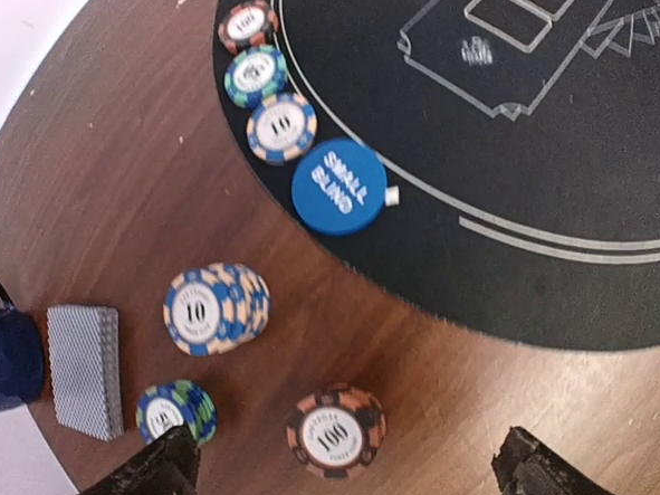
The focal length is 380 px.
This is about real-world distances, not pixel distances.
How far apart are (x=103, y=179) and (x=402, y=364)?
0.239 metres

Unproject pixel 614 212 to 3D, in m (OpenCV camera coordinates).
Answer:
(0.141, -0.018, 0.150)

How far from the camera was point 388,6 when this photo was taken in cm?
19.9

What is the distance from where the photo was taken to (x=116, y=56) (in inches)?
10.41

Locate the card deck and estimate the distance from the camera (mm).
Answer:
(85, 369), 202 mm

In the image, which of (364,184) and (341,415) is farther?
(364,184)

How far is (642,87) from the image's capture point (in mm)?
151

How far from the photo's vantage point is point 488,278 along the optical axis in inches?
6.43

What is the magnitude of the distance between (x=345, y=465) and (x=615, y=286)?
15.1 cm

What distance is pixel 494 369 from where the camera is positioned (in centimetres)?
15.8

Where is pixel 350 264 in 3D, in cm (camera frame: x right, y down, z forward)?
(1.0, 0.8, 18.2)

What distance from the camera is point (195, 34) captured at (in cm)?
24.0

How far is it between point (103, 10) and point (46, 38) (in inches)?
4.26

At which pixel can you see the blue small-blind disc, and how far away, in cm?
[341,188], 18.4 cm

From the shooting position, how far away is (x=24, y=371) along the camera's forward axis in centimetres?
21.5

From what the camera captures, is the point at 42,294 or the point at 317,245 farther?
the point at 42,294

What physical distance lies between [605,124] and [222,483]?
0.294m

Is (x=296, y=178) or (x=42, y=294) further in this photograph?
(x=42, y=294)

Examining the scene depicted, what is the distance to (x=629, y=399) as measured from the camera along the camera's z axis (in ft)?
0.445
